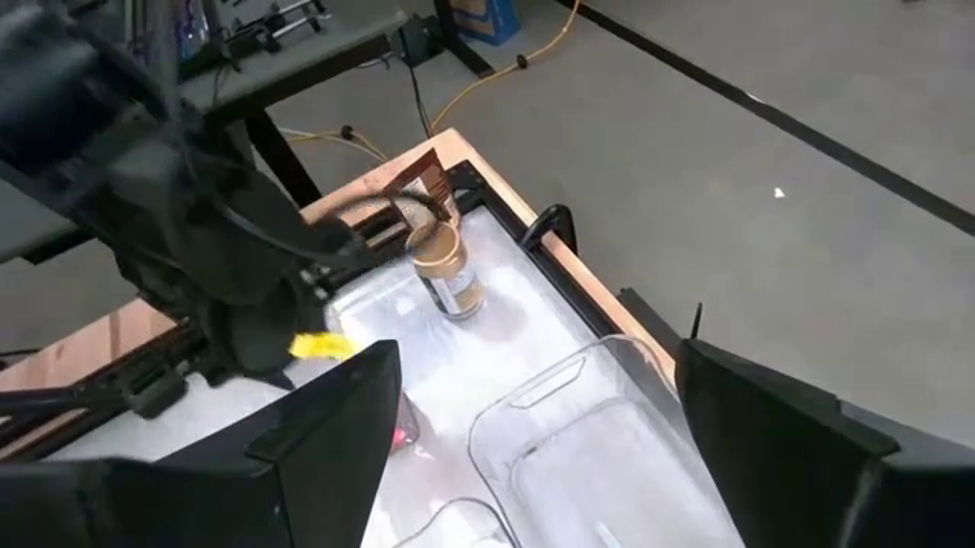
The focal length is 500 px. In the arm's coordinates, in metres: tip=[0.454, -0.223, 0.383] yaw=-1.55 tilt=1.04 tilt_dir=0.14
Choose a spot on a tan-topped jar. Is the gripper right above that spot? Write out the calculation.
Tan-topped jar: pixel (445, 274)
Going straight down, the gripper lands: below the picture
Offset right in the picture ≈ -0.121 m
Offset up in the picture ≈ 0.269 m
Picture right, in the arm's axes = (cos(yaw), sin(yaw)) = (cos(-1.55), sin(-1.55)) = (0.021, -1.000)
Picture up, in the arm's axes = (-sin(yaw), cos(yaw)) = (1.000, 0.021)
Move = offset right * picture right + offset up * picture up = -0.121 * (0.021, -1.000) + 0.269 * (1.000, 0.021) = (0.266, 0.127) m
Target = tip + move = (0.454, -0.223) + (0.266, 0.127) = (0.720, -0.096) m
Length of the move = sqrt(0.266^2 + 0.127^2) = 0.295 m
Lined up (within 0.02 m)? 0.295 >= 0.02, so no
